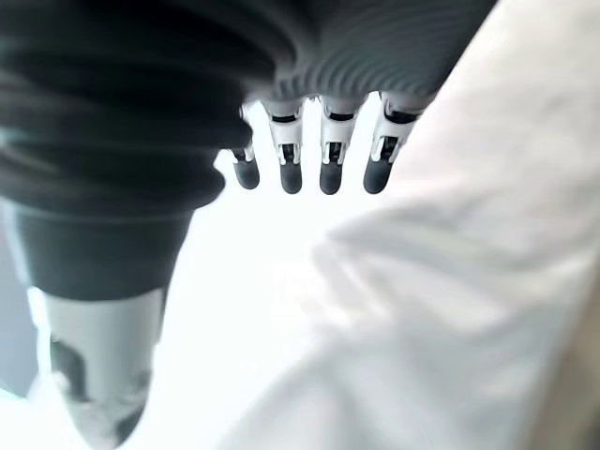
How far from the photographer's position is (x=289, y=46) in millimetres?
64

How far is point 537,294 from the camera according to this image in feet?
0.833

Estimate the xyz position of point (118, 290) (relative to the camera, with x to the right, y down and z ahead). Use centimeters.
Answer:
(-3.8, 1.2, 6.8)

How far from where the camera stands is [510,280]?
26.3cm

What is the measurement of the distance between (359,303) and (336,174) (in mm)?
166

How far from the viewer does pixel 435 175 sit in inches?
12.15

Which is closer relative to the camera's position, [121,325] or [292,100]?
[121,325]

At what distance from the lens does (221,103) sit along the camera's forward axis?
62 mm

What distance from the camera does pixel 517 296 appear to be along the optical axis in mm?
257

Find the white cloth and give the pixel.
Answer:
(450,310)

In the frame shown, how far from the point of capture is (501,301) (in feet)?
0.851

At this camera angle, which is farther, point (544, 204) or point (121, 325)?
point (544, 204)

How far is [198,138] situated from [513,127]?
14.34 inches

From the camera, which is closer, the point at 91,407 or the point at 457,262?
the point at 91,407

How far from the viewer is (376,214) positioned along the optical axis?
12.17 inches

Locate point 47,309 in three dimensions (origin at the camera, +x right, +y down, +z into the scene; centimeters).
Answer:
(-5.4, 1.6, 6.7)

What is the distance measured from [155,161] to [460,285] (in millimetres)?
287

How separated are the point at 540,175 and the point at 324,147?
0.266 meters
